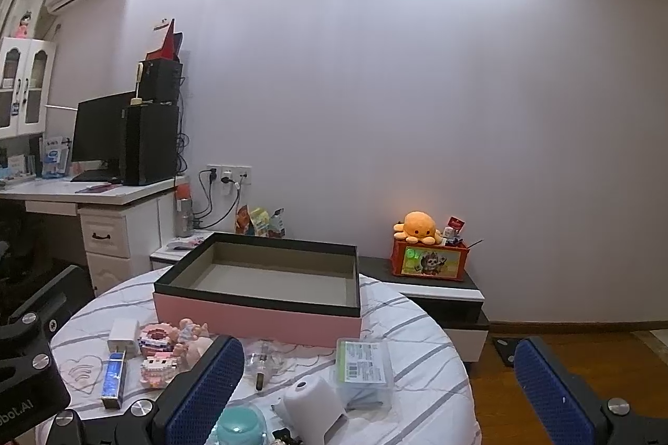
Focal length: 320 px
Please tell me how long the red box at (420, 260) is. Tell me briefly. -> Around 34.0 centimetres long.
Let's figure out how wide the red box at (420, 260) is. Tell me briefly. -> About 14.6 centimetres, judging by the image.
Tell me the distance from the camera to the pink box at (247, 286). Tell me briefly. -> Close to 50.2 centimetres.
